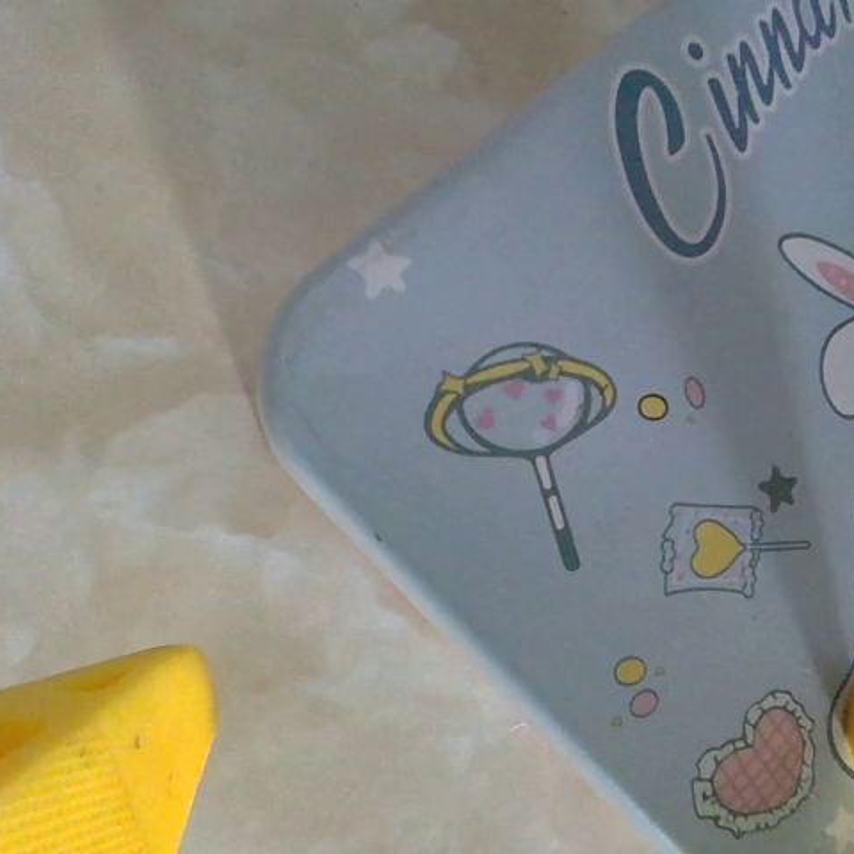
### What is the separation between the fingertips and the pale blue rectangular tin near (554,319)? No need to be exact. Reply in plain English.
From the end effector fingertips to the pale blue rectangular tin near (554,319) it is 5 centimetres.

